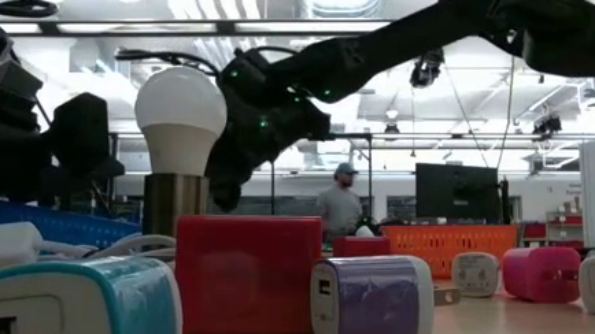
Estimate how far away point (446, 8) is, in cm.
48.6
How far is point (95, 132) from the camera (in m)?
0.374
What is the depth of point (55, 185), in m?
0.463
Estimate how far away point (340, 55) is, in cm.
50.9
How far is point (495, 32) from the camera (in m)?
0.506
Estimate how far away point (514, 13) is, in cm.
44.1
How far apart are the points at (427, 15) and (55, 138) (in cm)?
38.9
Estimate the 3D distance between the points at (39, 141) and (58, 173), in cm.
8.1
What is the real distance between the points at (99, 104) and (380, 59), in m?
0.297
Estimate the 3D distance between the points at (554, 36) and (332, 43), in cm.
22.9
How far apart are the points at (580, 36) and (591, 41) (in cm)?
1.1
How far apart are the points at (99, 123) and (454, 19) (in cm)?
36.9
